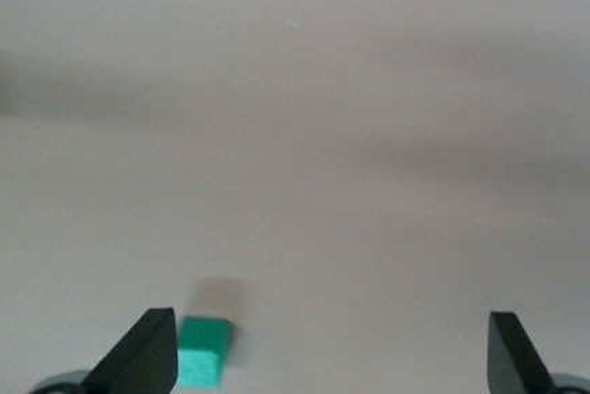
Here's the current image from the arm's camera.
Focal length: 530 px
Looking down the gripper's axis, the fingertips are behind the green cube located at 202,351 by 34.1 centimeters.
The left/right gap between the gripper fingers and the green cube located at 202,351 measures 15.5 centimeters to the left.
